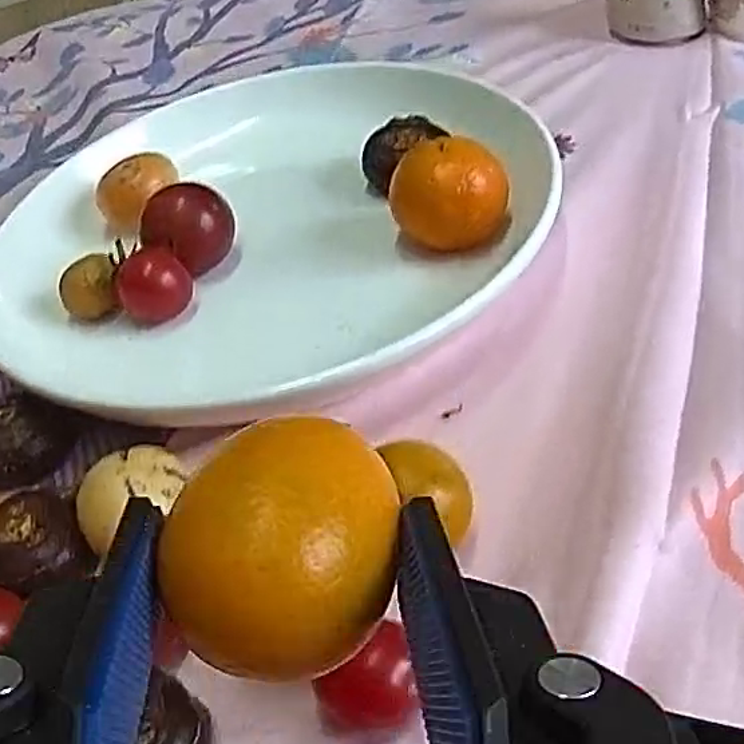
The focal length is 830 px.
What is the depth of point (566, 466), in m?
0.240
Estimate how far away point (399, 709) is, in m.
0.181
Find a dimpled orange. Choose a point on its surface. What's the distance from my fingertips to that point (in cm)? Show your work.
Where the fingertips would meet: pixel (291, 541), depth ≈ 12.9 cm
Dimpled orange: pixel (280, 547), depth ≈ 10.8 cm
Forward = object depth - fingertip depth = 10.8 - 12.9 = -2.1 cm
Right of the fingertips ≈ -0.2 cm
Down from the fingertips ≈ -0.5 cm
Straight-line distance = sqrt(forward^2 + right^2 + down^2) = sqrt((-2.1)^2 + (-0.2)^2 + (-0.5)^2) = 2.2 cm
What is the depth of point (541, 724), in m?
0.074
